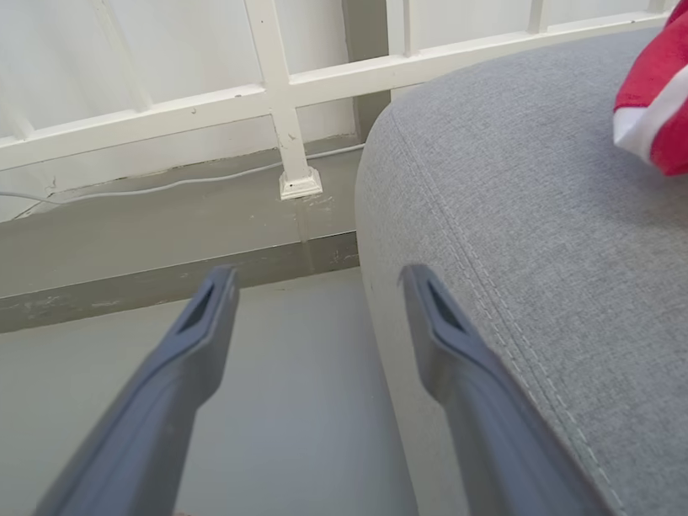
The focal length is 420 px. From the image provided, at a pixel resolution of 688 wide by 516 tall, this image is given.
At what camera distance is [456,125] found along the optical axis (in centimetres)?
27.8

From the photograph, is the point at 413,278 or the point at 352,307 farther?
the point at 352,307

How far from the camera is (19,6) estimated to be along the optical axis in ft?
2.143

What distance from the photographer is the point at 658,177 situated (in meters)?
0.189

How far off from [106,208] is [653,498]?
33.44 inches

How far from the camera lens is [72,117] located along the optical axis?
792mm

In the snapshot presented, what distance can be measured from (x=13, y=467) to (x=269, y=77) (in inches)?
24.15

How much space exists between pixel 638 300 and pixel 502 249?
57 mm

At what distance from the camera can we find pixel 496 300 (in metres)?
0.186

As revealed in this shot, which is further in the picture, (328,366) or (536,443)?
(328,366)

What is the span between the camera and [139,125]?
585mm

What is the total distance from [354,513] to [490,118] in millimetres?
383

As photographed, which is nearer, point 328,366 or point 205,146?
point 328,366

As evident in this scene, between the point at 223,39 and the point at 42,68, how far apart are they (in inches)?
14.13

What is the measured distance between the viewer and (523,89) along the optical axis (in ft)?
0.908

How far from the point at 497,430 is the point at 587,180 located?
17.4cm

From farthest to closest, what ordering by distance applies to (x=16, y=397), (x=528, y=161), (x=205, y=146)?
(x=205, y=146) → (x=16, y=397) → (x=528, y=161)

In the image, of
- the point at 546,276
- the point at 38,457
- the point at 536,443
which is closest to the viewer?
the point at 536,443

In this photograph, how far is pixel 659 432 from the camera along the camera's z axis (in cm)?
13.1

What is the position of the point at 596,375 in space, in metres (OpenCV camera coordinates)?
(0.086, 0.040, 0.148)

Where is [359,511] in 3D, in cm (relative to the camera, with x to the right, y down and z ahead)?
(1.5, 25.2, 41.6)

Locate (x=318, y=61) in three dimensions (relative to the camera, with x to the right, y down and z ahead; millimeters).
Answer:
(-50, -397, 815)

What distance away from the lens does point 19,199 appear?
78.5 cm
